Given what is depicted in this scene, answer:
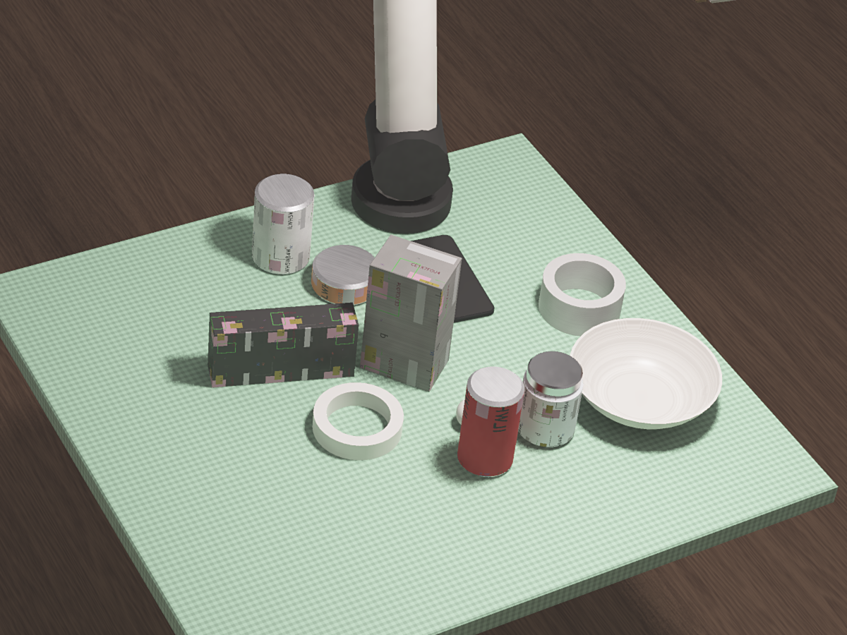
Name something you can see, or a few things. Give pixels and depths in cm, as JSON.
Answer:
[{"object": "box", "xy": [282, 344], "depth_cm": 275.1}]

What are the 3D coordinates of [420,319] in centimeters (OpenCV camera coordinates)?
(-0.4, 0.3, 273.5)

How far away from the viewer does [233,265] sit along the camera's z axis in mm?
2945

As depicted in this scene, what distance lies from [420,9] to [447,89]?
1604 millimetres

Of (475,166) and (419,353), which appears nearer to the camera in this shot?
(419,353)

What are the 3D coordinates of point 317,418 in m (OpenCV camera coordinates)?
(-0.123, 0.118, 2.718)

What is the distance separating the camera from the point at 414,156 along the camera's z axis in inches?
116.00

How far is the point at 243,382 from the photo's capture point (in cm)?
278.0

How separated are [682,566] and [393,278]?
103.9cm

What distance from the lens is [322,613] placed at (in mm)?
2528

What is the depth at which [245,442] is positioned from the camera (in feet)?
8.90

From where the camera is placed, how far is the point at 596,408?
2760 millimetres

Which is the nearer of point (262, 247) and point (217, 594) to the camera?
point (217, 594)

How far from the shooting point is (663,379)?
9.348 feet

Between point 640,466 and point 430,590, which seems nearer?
point 430,590

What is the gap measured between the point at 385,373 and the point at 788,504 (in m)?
0.51

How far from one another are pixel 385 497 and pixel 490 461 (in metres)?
0.13

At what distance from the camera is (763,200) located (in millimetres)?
4251
